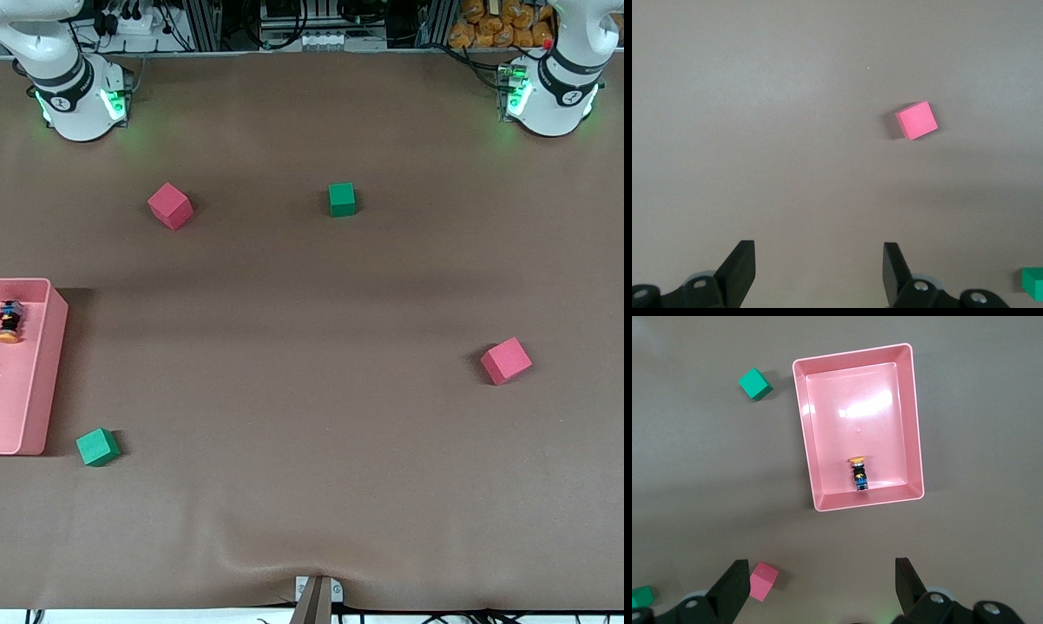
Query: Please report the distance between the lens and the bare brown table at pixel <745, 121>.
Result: 25.8 inches
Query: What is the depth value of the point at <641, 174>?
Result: 27.2 inches
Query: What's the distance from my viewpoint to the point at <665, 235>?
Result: 28.0 inches
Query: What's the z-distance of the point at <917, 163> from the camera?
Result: 25.4 inches
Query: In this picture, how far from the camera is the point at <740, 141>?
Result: 26.1 inches
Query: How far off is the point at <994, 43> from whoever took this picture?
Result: 23.5 inches
